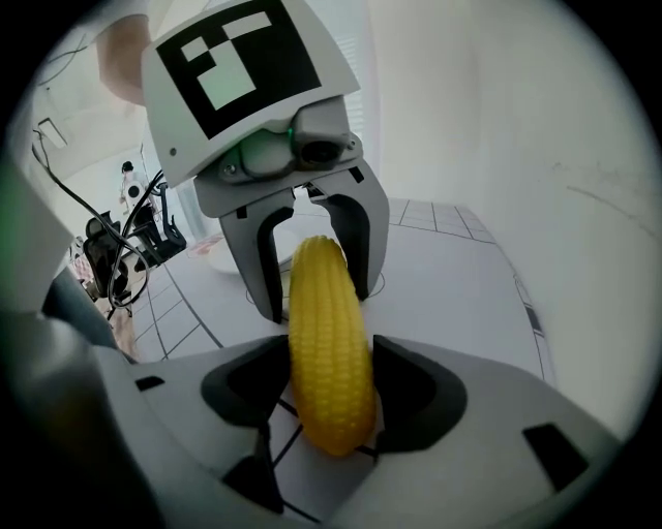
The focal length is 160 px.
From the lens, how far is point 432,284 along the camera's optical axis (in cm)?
14.5

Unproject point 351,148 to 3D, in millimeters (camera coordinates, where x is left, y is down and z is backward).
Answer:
(-12, -66, -79)

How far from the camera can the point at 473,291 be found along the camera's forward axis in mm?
127

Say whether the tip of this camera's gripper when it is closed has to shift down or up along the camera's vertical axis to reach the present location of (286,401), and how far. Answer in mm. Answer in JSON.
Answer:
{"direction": "down", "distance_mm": 38}

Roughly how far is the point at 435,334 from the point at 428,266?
0.092m

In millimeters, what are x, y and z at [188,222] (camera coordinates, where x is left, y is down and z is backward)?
(1773, -485, -1519)

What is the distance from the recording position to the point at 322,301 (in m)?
0.095

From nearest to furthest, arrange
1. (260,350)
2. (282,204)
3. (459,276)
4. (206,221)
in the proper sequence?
(260,350)
(282,204)
(459,276)
(206,221)

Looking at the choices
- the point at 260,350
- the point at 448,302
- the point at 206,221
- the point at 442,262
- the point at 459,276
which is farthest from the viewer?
the point at 206,221

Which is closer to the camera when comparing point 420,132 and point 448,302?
point 448,302

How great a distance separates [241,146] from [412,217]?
0.318 m

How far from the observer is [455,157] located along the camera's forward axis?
0.297 metres

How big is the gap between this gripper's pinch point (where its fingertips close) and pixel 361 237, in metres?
0.077

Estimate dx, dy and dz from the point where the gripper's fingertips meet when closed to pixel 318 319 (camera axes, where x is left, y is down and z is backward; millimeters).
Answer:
(0, -19, 19)

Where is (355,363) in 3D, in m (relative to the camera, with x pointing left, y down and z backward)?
(-0.013, 0.053, -0.072)

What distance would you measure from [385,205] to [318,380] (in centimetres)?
11.6

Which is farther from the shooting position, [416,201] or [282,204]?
[416,201]

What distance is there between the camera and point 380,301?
0.138 meters

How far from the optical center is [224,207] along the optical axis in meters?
0.075

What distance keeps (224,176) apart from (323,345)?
0.339 ft

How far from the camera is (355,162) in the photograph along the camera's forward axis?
8.6 cm

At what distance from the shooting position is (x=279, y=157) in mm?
67

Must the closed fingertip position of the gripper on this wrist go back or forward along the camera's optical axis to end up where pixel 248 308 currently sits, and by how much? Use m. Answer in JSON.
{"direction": "forward", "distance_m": 0.037}

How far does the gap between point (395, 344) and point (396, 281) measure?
0.299 feet

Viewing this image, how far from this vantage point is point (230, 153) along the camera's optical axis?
0.202ft

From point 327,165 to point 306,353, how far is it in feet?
0.333

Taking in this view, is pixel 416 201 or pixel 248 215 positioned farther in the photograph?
pixel 416 201
